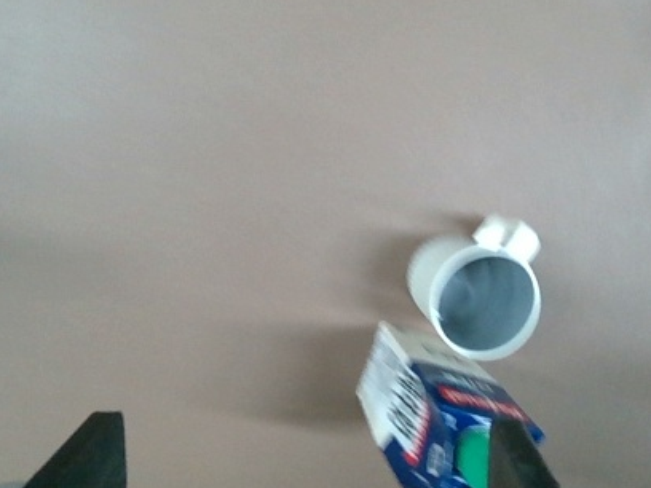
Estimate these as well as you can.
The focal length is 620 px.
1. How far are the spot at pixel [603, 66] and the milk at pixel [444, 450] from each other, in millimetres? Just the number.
373
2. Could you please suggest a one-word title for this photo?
Containers
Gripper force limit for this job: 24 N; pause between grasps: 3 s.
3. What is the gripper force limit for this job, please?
The gripper force limit for this job is 24 N.
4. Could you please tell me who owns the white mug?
Sorry, the photo can't show that.
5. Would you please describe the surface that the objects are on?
They are on a plain, smooth, beige-grey surface.
